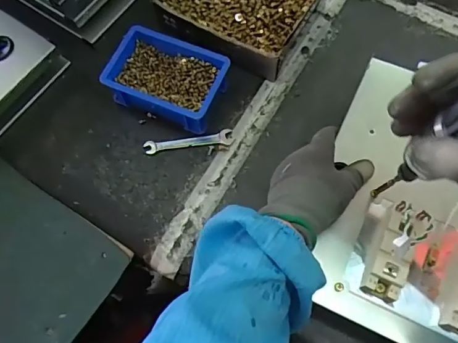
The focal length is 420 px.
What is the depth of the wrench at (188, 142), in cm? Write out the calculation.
Edge pixels: (143, 149), (231, 136)
Physical size parallel to the image plane ≈ 12.0 cm
Apparent size = √((231 − 143)² + (149 − 136)²) = 89 px
Distance = focal length × physical size ÷ apparent size = 420 × 12.0 ÷ 89 = 56.6 cm
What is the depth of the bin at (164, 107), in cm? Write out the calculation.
Edge pixels: (111, 56), (215, 97)
Physical size parallel to the image plane ≈ 15.4 cm
Apparent size = √((215 − 111)² + (97 − 56)²) = 112 px
Distance = focal length × physical size ÷ apparent size = 420 × 15.4 ÷ 112 = 57.8 cm
